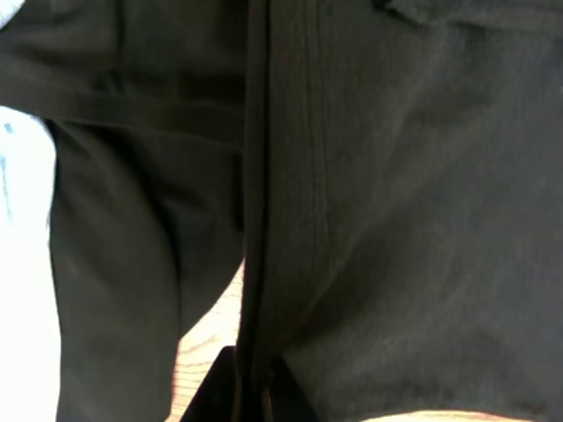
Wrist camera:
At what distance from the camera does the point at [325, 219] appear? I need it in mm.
approximately 201 millimetres
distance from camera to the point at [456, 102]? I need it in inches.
approximately 7.4 inches
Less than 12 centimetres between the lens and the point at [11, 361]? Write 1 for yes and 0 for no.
0
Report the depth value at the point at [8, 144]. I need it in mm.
approximately 200 millimetres
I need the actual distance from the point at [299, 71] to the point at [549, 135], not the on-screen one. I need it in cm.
approximately 11.5 centimetres
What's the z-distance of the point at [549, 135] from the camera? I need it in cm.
approximately 19.7 centimetres
